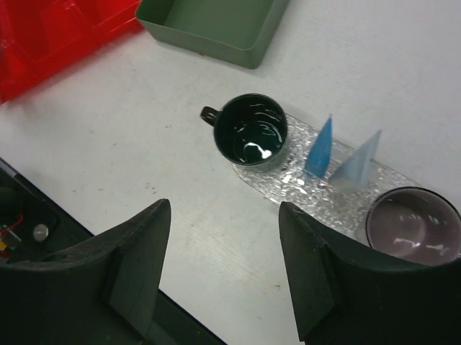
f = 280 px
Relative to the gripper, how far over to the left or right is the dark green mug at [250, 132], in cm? right: 3.4
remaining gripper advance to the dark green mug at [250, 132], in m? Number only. 0.228
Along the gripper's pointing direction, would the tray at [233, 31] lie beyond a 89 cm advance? nope
